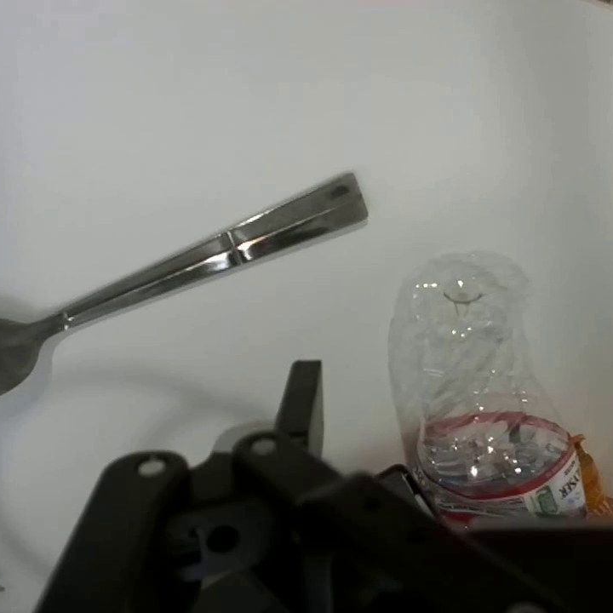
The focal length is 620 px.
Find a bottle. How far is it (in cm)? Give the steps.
Pixel: (490, 449)
Edge pixels: (399, 418), (534, 378)
Span in the image = sqrt((534 - 399)^2 + (418 - 378)^2) = 141 px
Real span ≈ 7.7 cm
Distance = focal length * real span / span in the image = 620 * 7.7 / 141 = 33.9 cm
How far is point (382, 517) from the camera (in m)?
0.088
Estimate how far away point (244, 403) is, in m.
0.279
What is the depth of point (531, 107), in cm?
26.9
